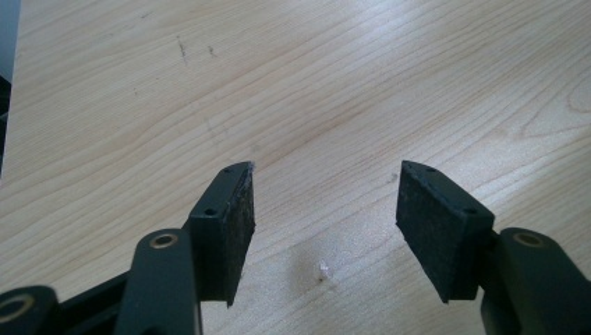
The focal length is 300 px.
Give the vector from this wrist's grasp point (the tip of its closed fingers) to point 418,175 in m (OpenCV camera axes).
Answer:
(0.027, -0.005, -0.023)

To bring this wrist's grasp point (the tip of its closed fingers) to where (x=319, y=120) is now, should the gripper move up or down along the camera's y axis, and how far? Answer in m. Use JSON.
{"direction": "up", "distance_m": 0.034}

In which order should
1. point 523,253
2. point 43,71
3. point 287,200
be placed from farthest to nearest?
1. point 43,71
2. point 287,200
3. point 523,253

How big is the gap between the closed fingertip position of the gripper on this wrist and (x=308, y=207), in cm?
4.0

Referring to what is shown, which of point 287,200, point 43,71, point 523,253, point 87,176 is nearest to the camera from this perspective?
point 523,253

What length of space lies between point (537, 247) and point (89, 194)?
0.711 ft

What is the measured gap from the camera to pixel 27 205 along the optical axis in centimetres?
19.3

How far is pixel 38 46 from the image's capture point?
289 millimetres

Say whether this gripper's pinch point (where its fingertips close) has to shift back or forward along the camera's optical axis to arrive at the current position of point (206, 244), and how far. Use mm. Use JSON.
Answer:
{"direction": "back", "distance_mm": 40}

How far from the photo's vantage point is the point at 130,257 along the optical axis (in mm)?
159

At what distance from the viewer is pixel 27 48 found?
29.1 centimetres

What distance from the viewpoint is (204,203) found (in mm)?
79

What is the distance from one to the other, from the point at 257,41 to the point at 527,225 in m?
0.20

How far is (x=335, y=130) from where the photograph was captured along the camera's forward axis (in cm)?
17.0

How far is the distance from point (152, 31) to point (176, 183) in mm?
160

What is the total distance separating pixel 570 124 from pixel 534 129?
1.5 cm

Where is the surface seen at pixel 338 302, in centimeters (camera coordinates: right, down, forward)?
(1.8, 5.7, 12.8)

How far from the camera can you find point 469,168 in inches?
5.64

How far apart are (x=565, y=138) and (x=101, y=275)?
0.24m

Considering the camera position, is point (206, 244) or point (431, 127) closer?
point (206, 244)

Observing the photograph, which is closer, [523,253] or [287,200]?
[523,253]

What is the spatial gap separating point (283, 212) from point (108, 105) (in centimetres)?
16.6

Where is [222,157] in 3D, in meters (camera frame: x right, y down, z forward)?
(-0.043, -0.006, 0.178)

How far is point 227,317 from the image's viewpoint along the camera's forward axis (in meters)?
0.14

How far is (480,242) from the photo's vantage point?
2.73 inches

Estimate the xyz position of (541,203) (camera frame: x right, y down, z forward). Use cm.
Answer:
(10.6, 1.6, 12.9)

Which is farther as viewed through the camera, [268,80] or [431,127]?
[268,80]
